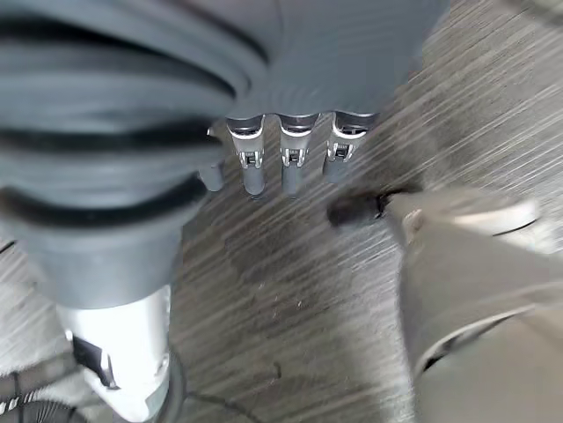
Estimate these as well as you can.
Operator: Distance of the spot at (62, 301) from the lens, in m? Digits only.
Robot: 0.078
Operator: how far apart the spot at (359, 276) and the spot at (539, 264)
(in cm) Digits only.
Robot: 45.0
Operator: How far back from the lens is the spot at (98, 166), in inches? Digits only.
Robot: 2.0
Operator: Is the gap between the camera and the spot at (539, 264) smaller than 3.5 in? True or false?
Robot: False
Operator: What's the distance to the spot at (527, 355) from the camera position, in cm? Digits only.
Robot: 15.5
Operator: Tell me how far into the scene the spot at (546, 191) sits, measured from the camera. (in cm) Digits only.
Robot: 51.8
